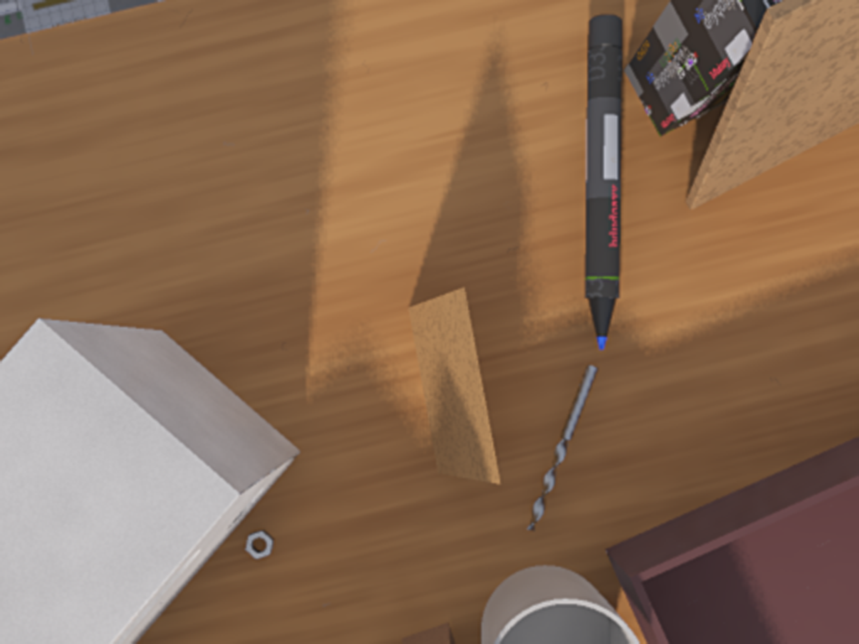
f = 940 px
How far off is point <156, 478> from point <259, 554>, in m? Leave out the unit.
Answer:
0.123
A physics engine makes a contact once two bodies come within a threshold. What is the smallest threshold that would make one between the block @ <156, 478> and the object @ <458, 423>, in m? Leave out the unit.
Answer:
0.054
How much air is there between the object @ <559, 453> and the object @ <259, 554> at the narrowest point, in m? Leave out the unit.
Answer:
0.102
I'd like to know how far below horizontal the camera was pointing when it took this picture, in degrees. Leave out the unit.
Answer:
88
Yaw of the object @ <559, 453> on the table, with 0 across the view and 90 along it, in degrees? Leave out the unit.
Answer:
69
